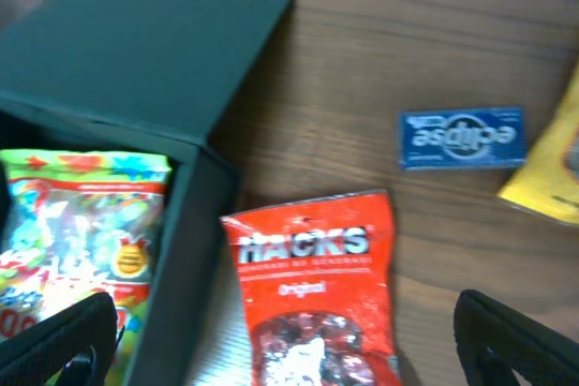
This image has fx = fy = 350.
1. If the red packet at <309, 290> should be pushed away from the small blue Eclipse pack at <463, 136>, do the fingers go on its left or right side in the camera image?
Right.
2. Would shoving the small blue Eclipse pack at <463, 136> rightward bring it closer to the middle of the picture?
No.
